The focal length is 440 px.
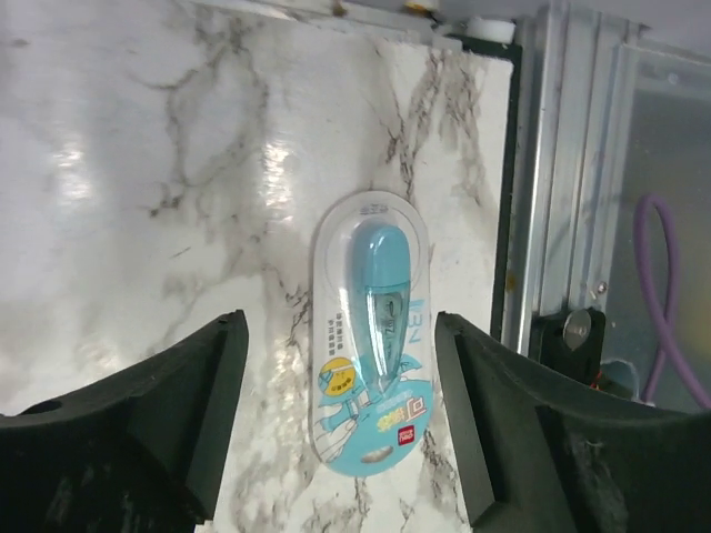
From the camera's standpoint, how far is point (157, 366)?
0.320 feet

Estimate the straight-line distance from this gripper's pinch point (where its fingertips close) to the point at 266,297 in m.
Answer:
0.08

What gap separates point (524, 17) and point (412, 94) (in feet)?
0.32

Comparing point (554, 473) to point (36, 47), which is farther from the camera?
point (36, 47)

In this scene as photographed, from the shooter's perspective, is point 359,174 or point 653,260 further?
point 653,260

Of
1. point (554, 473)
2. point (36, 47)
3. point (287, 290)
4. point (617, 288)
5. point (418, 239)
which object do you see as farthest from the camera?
point (617, 288)

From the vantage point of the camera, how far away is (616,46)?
28.6cm

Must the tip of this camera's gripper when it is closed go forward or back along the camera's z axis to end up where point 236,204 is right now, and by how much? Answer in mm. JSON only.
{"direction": "forward", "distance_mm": 53}

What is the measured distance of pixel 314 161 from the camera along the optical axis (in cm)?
21.5

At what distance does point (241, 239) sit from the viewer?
0.21 m

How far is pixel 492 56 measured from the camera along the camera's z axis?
0.830 feet

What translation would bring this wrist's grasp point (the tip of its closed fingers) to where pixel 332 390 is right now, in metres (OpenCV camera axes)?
(-0.009, 0.048, 0.095)

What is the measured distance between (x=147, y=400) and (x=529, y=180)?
262mm

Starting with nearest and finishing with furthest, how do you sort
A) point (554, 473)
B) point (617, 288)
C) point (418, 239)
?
point (554, 473), point (418, 239), point (617, 288)

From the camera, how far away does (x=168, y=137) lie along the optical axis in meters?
0.18

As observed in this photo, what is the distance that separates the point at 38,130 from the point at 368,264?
0.495 ft

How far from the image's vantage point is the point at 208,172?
194 mm

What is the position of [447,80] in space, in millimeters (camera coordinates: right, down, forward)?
(49, -105, 239)

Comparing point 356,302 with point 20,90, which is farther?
point 356,302

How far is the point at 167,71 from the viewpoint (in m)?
0.18

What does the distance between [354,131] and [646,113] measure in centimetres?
23.7

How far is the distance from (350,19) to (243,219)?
0.11m

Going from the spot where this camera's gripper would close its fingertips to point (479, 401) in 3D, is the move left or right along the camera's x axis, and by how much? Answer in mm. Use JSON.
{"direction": "right", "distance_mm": 34}

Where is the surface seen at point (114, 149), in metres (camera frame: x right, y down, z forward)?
(-0.100, -0.049, 0.177)

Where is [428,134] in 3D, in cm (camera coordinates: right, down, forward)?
(3.8, -7.5, 24.0)

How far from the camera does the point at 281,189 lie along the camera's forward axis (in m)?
0.21

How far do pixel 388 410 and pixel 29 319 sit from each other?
0.616 ft
